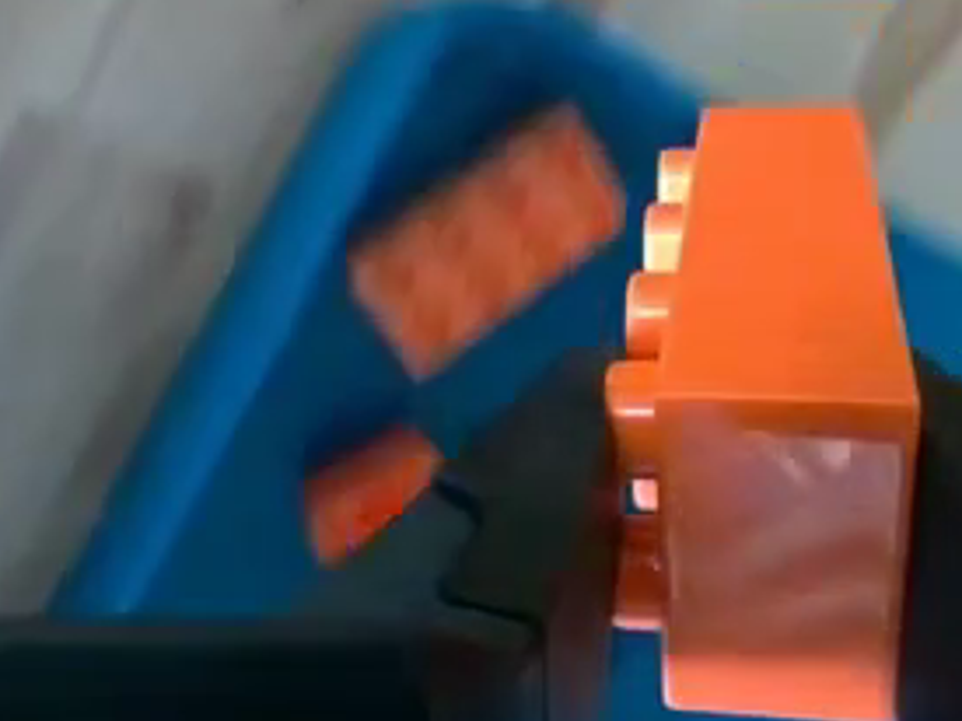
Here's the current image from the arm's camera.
How far into the scene is the small orange studded plastic brick near 460,264, counting from the camera? Answer: Around 27 cm
The small orange studded plastic brick near 460,264 length? Answer: Around 7 cm
